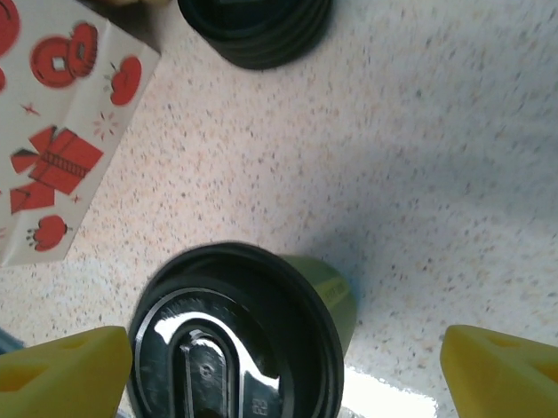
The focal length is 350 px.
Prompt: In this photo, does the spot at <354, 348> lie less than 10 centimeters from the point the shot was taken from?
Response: No.

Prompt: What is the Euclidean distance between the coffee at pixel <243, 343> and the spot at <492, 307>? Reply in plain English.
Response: I'd say 14.9 centimeters.

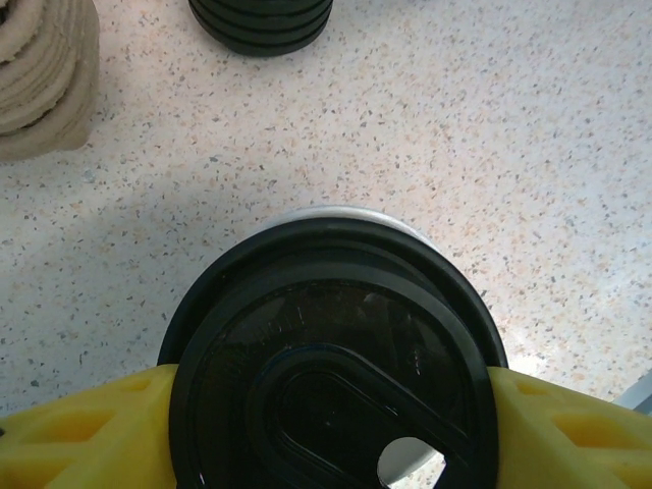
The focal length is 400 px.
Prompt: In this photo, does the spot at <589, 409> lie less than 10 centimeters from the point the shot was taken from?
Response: Yes.

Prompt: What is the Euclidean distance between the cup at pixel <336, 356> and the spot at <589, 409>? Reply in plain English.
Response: I'd say 4.6 centimeters.

